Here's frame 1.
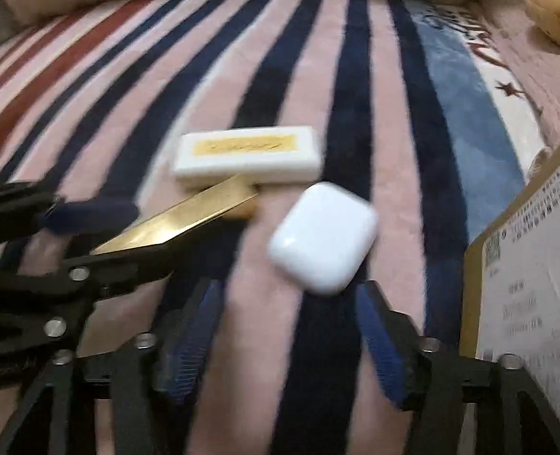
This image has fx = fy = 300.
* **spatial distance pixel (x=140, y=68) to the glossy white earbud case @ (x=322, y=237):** 0.245m
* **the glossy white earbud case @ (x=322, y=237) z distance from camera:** 0.136m
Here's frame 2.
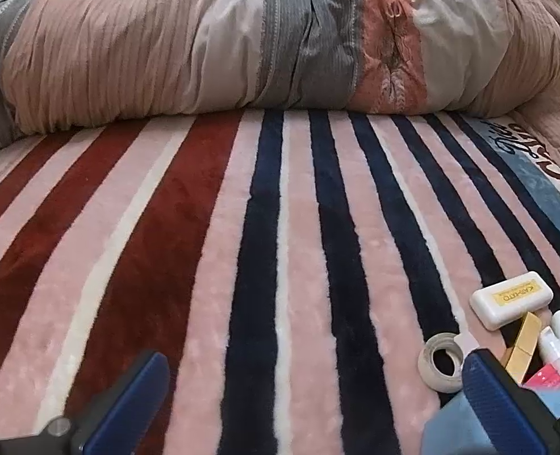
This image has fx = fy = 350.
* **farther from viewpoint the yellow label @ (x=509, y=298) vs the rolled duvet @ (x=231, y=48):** the rolled duvet
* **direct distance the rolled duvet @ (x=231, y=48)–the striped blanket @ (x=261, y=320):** 0.381m
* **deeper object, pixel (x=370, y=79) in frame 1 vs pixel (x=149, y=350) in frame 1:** pixel (x=370, y=79) in frame 1
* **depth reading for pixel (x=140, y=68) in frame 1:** 0.237m
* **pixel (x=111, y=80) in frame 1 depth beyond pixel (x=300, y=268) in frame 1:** 0.098m
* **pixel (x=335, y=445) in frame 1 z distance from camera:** 0.102m
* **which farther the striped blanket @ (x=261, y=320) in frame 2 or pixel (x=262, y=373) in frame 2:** the striped blanket @ (x=261, y=320) in frame 2
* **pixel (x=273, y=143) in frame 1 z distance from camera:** 0.163m
